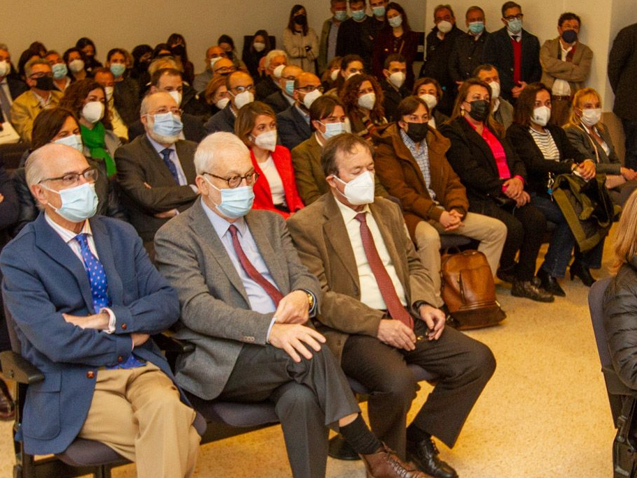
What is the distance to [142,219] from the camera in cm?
481

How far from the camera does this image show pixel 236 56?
13.1m

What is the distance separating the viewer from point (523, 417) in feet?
13.3

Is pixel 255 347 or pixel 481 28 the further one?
pixel 481 28

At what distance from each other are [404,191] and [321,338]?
2.36 metres

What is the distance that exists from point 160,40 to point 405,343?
10.4 m

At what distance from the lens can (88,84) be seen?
215 inches

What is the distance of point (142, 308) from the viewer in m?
3.03

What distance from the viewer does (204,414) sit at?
305 cm

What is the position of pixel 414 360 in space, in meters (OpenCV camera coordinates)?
(0.32, 0.41, 3.40)

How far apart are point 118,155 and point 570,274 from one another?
9.60 ft

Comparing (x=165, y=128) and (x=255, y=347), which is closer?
(x=255, y=347)

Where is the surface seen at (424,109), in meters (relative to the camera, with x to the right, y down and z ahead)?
(0.56, -0.68, 5.38)

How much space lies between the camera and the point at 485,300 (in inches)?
201

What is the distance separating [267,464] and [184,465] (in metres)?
0.91

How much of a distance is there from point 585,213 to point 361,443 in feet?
10.0

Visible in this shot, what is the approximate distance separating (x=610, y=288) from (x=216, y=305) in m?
1.19

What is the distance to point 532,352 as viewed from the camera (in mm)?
4839

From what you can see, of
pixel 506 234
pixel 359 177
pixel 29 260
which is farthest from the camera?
pixel 506 234

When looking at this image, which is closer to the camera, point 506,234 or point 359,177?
point 359,177

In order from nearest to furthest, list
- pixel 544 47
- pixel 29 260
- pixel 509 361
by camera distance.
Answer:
pixel 29 260 < pixel 509 361 < pixel 544 47

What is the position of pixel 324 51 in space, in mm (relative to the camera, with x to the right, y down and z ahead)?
(84, -2236, 12263)

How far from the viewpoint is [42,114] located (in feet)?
14.9
